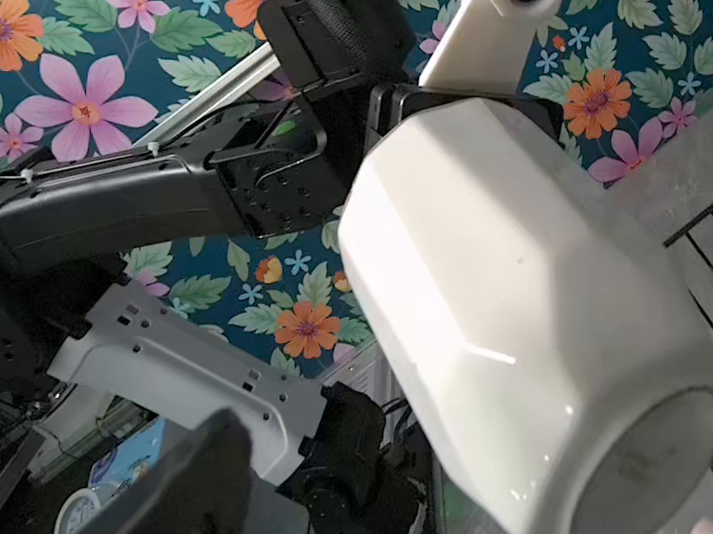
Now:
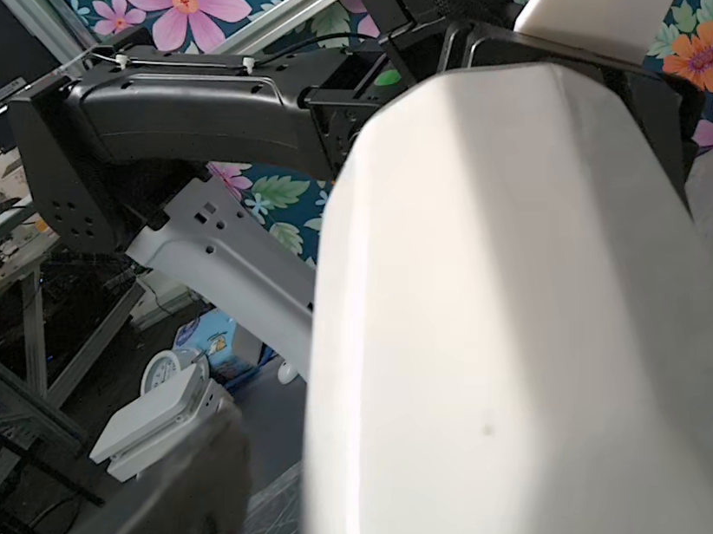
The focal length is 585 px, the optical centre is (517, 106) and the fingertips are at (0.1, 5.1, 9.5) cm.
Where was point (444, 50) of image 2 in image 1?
[372, 107]
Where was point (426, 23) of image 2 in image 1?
[337, 80]
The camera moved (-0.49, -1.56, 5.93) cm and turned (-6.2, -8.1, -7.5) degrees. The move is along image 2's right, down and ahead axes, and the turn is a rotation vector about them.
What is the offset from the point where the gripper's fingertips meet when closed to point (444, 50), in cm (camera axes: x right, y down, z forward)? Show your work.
In image 1: (372, 107)
Lens distortion: small, but non-square pixels can throw off triangulation
Depth: about 22.2 cm
Right of the camera = (x - centre x) * depth / focal length = (444 - 517) * 22.2 / 585 = -2.8 cm
Down from the camera = (y - centre y) * depth / focal length = (50 - 106) * 22.2 / 585 = -2.1 cm
Offset = (right, down, depth) - fingertips = (-2.8, -2.1, 22.2) - (0.1, 5.1, 9.5) = (-2.9, -7.2, 12.7) cm
Is that point where the fingertips would close? no
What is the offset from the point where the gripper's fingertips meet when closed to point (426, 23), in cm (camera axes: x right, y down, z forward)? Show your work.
In image 1: (337, 80)
Lens distortion: small, but non-square pixels can throw off triangulation
Depth: about 25.4 cm
Right of the camera: about -4.0 cm
Down from the camera: about -3.4 cm
Offset = (right, down, depth) - fingertips = (-4.0, -3.4, 25.4) - (0.1, 5.1, 9.5) = (-4.1, -8.5, 15.9) cm
Is that point where the fingertips would close? no
